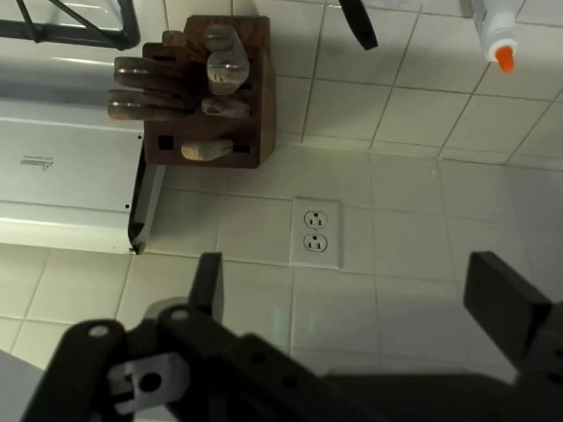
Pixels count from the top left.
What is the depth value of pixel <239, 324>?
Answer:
57.0 cm.
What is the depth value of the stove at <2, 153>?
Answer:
53.4 cm.
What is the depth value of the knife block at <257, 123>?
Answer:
43.6 cm.
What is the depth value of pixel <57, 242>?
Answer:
55.2 cm.
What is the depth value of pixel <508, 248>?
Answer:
67.4 cm.
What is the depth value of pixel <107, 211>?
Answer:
52.4 cm.
